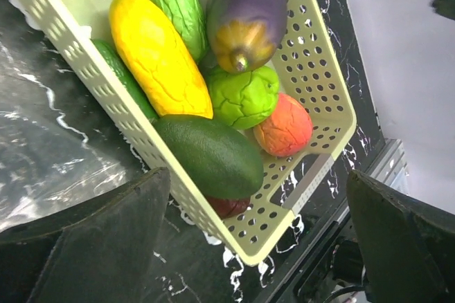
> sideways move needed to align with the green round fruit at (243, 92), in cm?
1.3 centimetres left
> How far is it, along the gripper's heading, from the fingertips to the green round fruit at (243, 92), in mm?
about 115 millimetres
